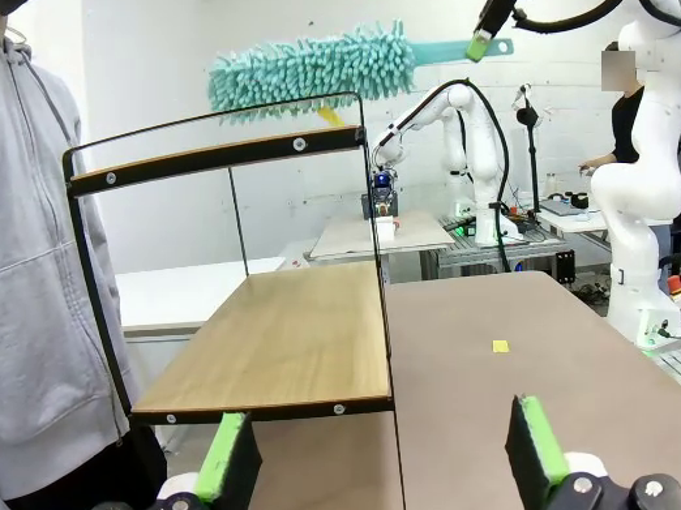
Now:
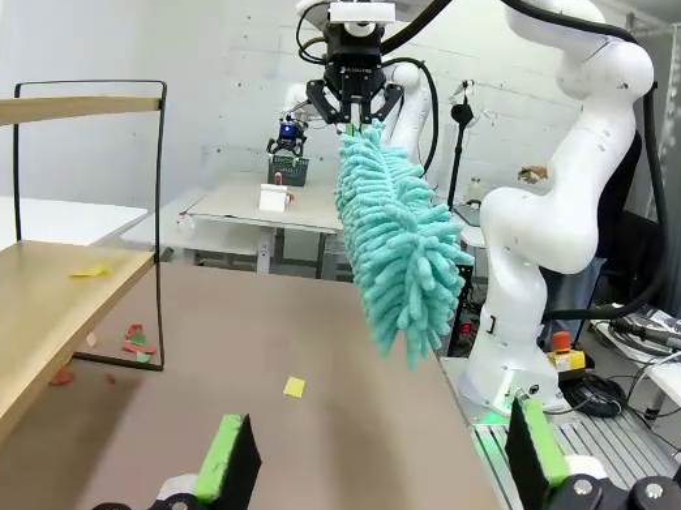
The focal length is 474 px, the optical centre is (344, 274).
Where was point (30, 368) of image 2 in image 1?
[374, 328]
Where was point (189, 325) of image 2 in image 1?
[391, 325]
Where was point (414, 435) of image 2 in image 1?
[601, 356]
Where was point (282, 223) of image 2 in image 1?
[400, 248]
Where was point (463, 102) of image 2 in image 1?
[525, 105]
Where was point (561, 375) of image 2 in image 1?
out of view
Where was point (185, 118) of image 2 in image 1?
[267, 177]
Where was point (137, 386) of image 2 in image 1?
hidden
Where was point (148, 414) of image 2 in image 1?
[401, 386]
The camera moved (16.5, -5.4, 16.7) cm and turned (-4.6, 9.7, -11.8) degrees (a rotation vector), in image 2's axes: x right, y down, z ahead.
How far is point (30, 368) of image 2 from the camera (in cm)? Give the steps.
Match in image 1: (374, 328)
Lens distortion: too large to triangulate
Depth by eye ≈ 27.6 cm
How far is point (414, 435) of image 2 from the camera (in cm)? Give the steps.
Match in image 1: (601, 356)
Lens distortion: too large to triangulate
Depth by eye ≈ 53.3 cm
